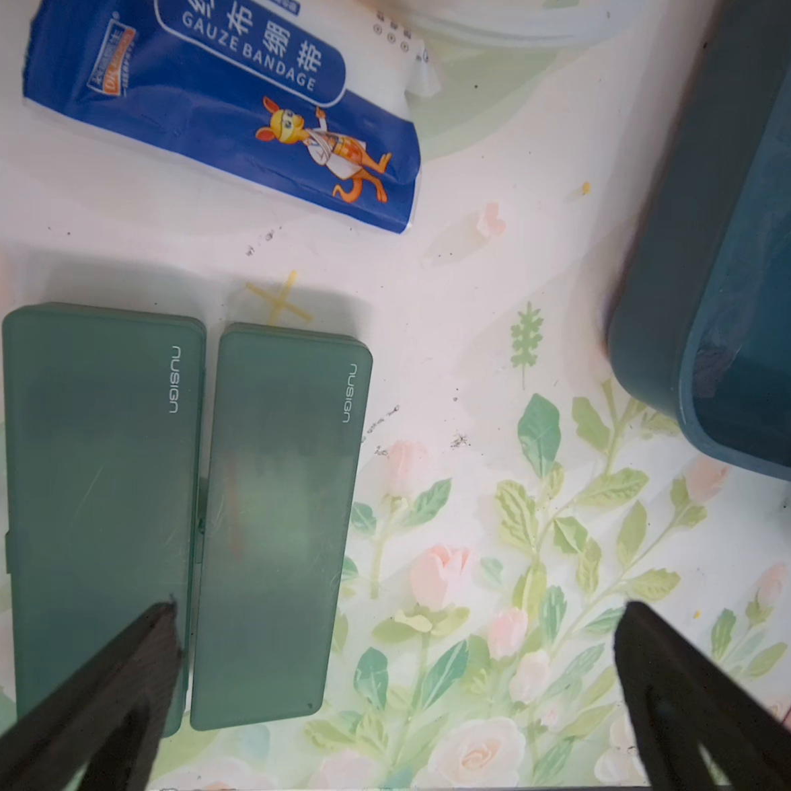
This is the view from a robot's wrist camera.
(1) Quick one: is the blue printed bandage packet near 257,77 leftward of the tool tip?
Solution: Yes.
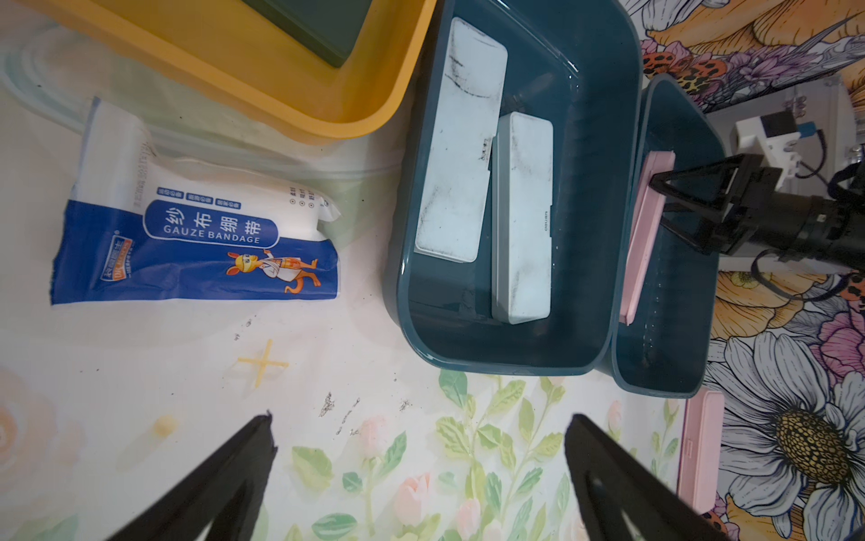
(2) Quick one: is the blue gauze bandage packet near 184,228 leftward of the tool tip?
Solution: Yes.
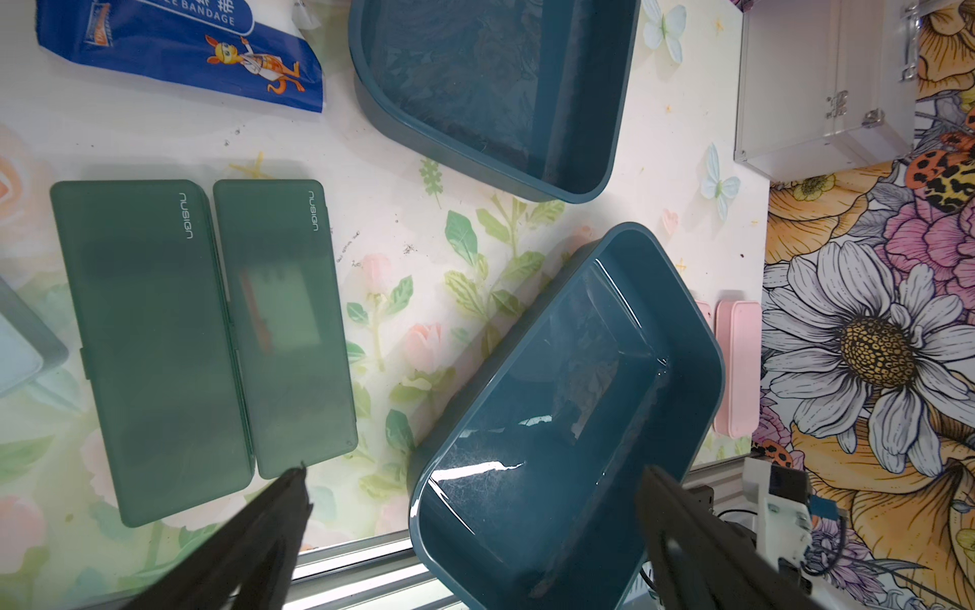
(3) Quick one: is the small blue packet near 198,43 leftward of the tool tip?
Solution: Yes.
